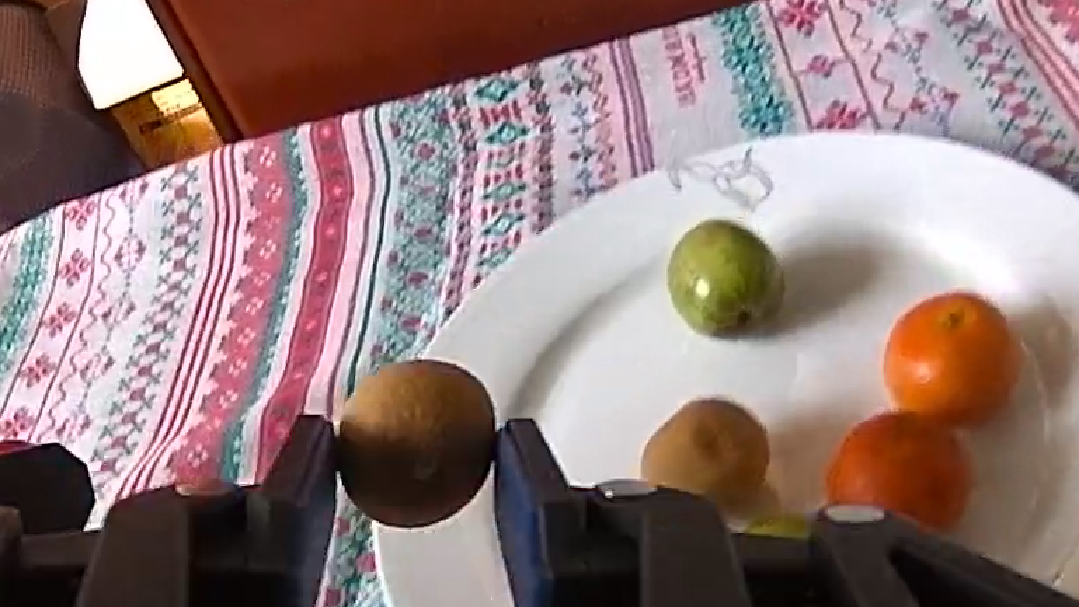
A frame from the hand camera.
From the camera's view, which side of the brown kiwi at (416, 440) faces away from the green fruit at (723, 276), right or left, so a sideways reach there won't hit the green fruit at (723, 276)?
left
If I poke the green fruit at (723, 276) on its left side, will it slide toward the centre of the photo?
no
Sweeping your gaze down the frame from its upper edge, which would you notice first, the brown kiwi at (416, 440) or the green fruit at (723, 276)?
the green fruit
